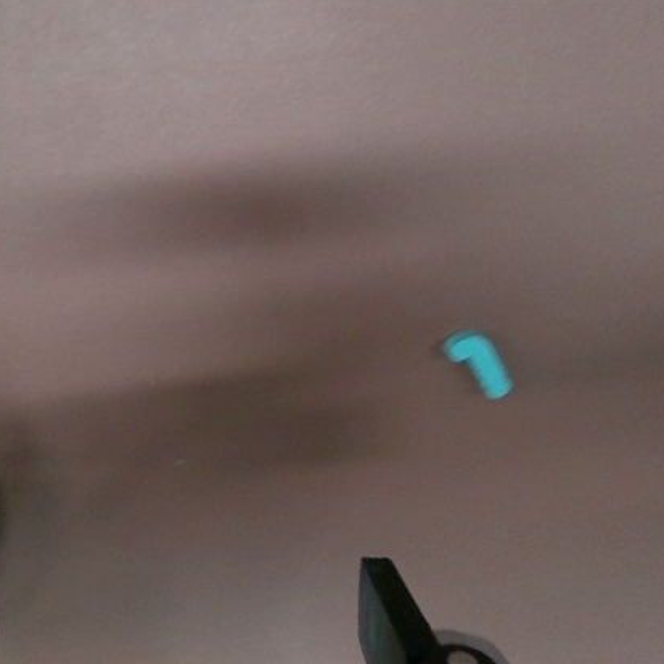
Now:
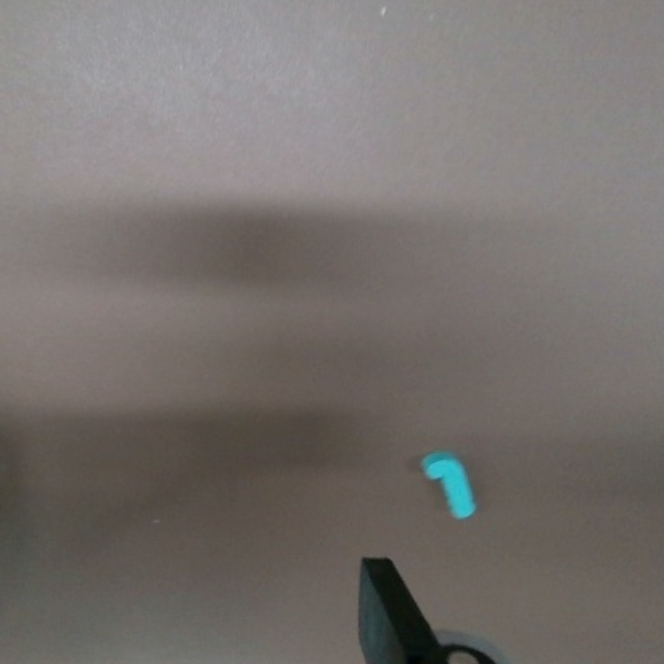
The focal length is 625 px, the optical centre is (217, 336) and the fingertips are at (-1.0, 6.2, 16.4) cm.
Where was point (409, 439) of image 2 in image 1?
[426, 325]
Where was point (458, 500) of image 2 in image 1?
[491, 379]
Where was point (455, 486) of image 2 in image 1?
[485, 364]
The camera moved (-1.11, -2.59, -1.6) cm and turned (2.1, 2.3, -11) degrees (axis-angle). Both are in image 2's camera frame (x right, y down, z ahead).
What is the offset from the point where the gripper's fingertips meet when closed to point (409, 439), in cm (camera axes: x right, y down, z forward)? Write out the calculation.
Match in image 1: (426, 325)
Lens distortion: small
Corrected for the turn = (426, 325) rotated by (-2.1, -2.3, 11) degrees = (395, 385)
Shift in y = 385 − 439 = -54 px
Pixels from centre = 385 − 336 = 49 px
Depth = (focal length × move down − pixels from centre × move ahead) ÷ shift = (625 × (-2.59) − 49 × (-1.6)) ÷ (-54) = (-1618.75 − (-78.4)) ÷ (-54) = -1540.35 ÷ (-54) = 28.5 cm
Right of the camera = (x − centre x) × depth ÷ focal length = (409 − 217) × 28.5 ÷ 625 = 8.8 cm
Down from the camera = (y − centre y) × depth ÷ focal length = (439 − 336) × 28.5 ÷ 625 = 4.7 cm
Offset = (right, down, depth) − fingertips = (8.8, 4.7, 28.5) − (-1.0, 6.2, 16.4) = (9.8, -1.5, 12.1) cm
If I closed now, would that point be between the fingertips? no
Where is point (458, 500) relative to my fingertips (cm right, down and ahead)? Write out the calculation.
Match in image 1: (491, 379)
Lens distortion: small
Corrected for the turn = (491, 379) rotated by (-2.1, -2.3, 11) degrees = (448, 450)
Shift in y = 450 − 500 = -50 px
Pixels from centre = 450 − 336 = 114 px
Depth = (focal length × move down − pixels from centre × move ahead) ÷ shift = (625 × (-2.59) − 114 × (-1.6)) ÷ (-50) = (-1618.75 − (-182.4)) ÷ (-50) = -1436.35 ÷ (-50) = 28.7 cm
Right of the camera = (x − centre x) × depth ÷ focal length = (458 − 217) × 28.7 ÷ 625 = 11.1 cm
Down from the camera = (y − centre y) × depth ÷ focal length = (500 − 336) × 28.7 ÷ 625 = 7.5 cm
Offset = (right, down, depth) − fingertips = (11.1, 7.5, 28.7) − (-1.0, 6.2, 16.4) = (12.1, 1.3, 12.3) cm
If I closed now, would that point be between the fingertips? no
